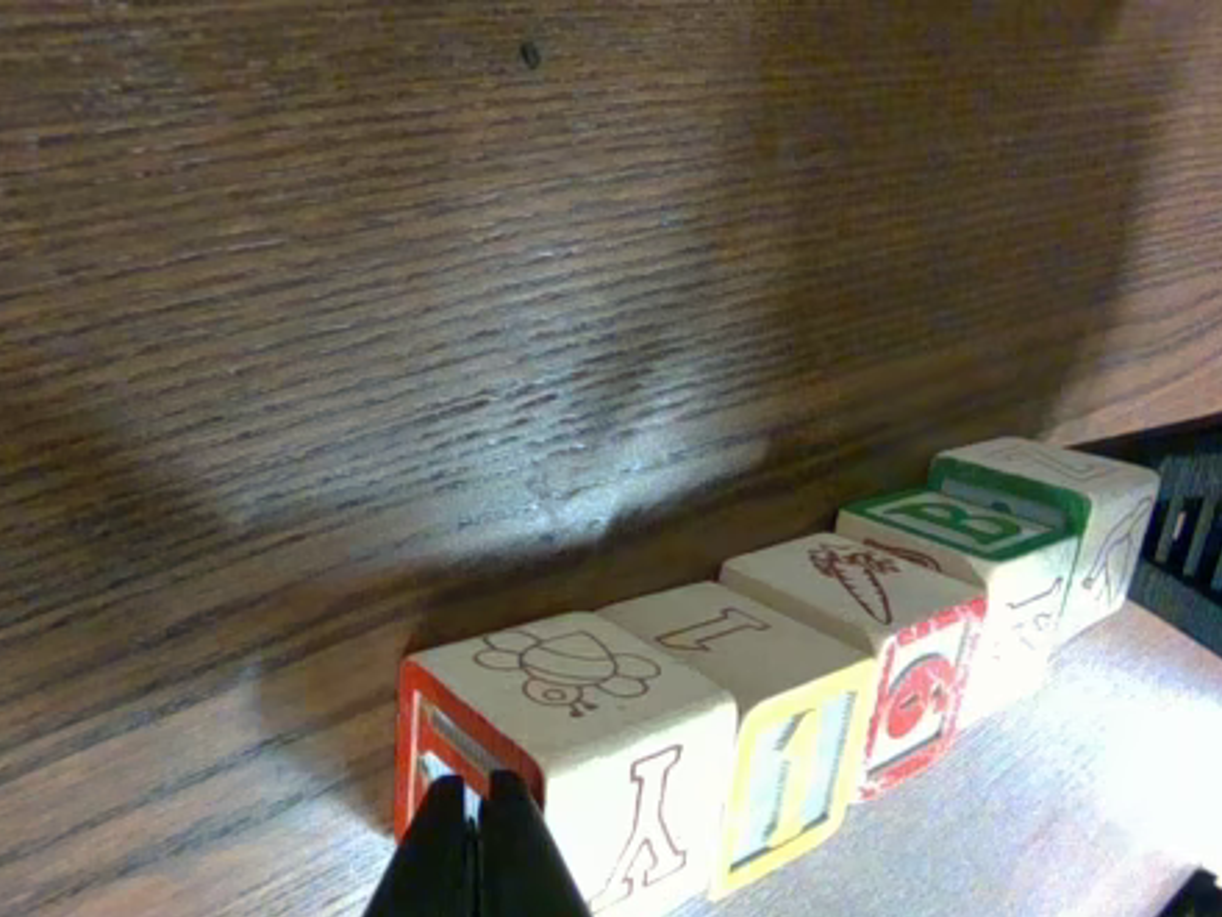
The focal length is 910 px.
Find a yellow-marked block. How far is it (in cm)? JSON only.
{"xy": [801, 679], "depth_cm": 11.7}
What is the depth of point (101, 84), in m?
0.08
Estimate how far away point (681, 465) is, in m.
0.14
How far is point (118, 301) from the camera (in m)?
0.08
